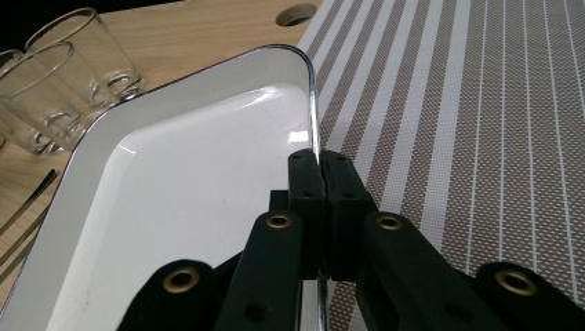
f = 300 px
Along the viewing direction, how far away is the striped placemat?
19.2 centimetres.
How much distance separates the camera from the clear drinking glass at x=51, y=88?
22.4 centimetres.
